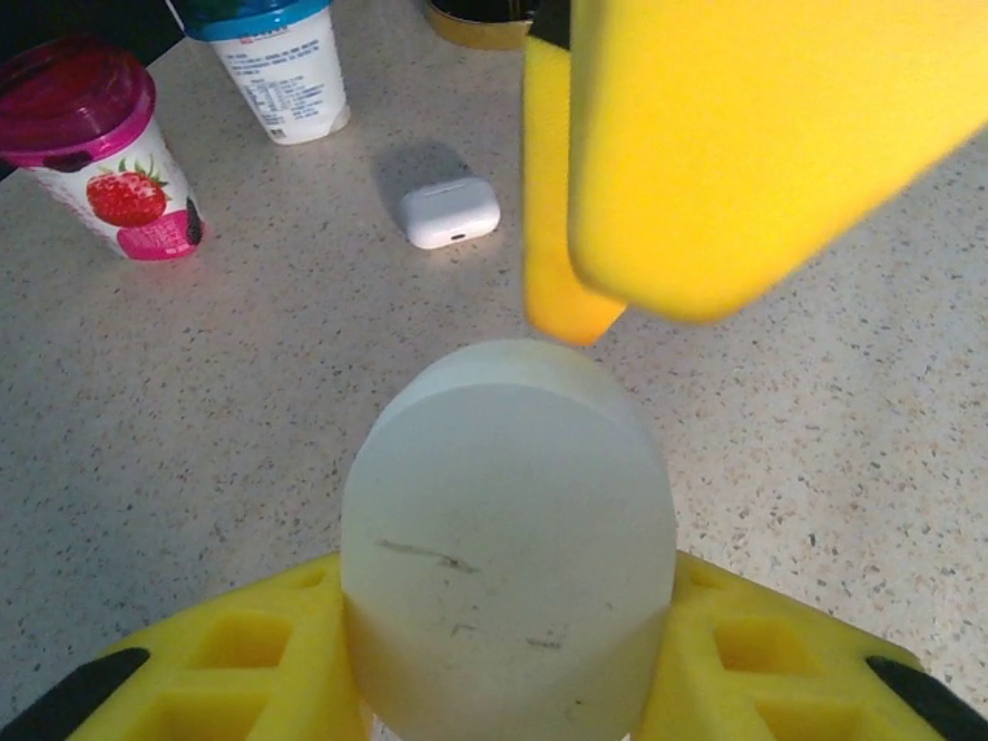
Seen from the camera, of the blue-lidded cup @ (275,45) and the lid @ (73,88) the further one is the blue-lidded cup.
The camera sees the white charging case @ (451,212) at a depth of 36 cm.
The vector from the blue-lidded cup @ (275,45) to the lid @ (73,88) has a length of 12 cm.
